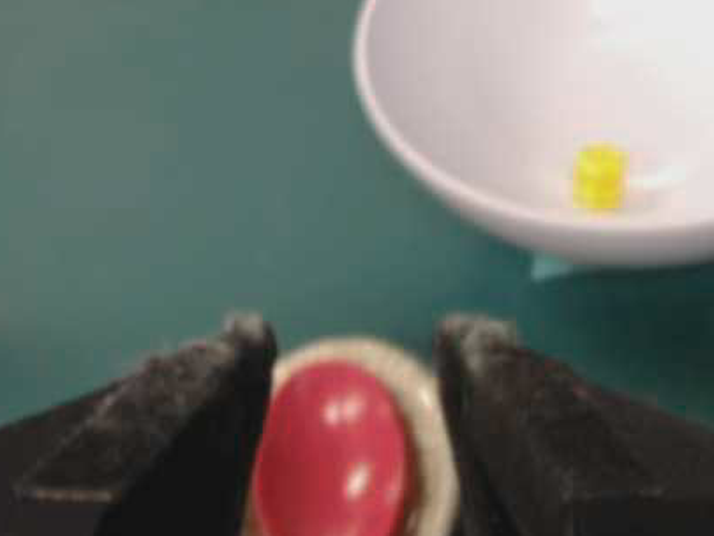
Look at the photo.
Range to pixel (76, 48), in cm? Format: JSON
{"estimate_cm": 48.4}
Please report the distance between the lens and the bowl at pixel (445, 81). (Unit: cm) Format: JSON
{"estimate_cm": 35.0}
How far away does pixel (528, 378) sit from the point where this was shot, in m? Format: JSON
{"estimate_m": 0.126}
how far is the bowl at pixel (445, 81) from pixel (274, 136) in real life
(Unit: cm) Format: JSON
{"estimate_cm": 9.1}
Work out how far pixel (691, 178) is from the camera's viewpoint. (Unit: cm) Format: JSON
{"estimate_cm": 34.3}
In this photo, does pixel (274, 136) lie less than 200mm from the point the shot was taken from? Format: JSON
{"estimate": false}
